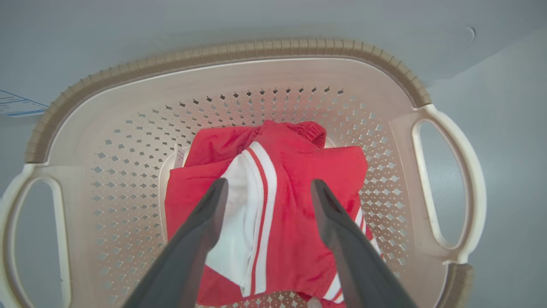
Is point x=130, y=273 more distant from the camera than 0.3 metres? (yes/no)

No.

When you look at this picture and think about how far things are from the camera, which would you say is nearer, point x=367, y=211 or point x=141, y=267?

Point x=367, y=211 is closer.

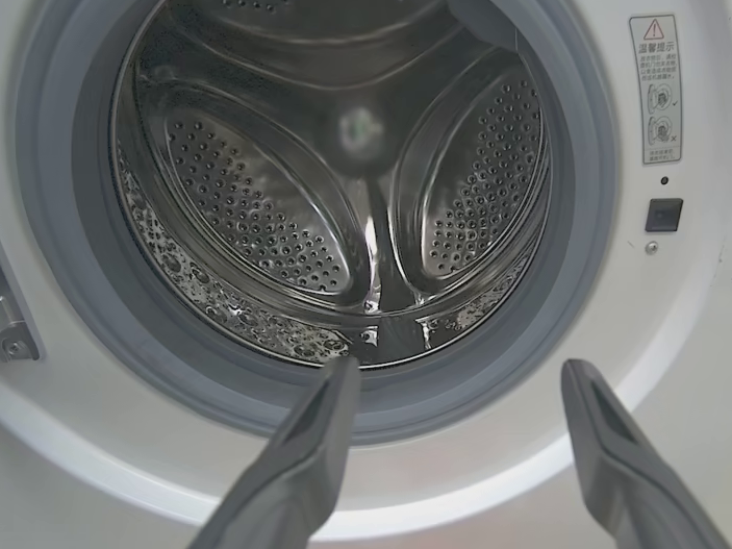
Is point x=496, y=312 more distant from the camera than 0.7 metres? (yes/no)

No.

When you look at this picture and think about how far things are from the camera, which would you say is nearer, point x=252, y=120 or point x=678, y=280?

Point x=678, y=280 is closer.

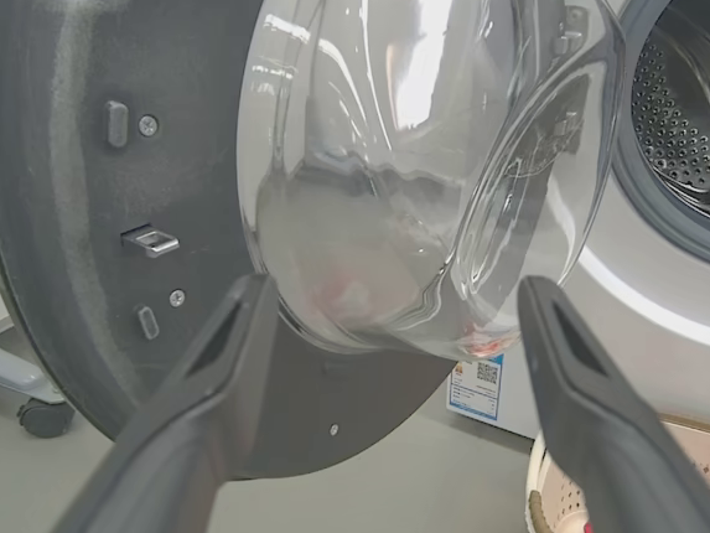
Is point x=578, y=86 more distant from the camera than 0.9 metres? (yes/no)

No.

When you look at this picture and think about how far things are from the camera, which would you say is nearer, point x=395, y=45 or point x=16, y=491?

Point x=395, y=45 is closer.

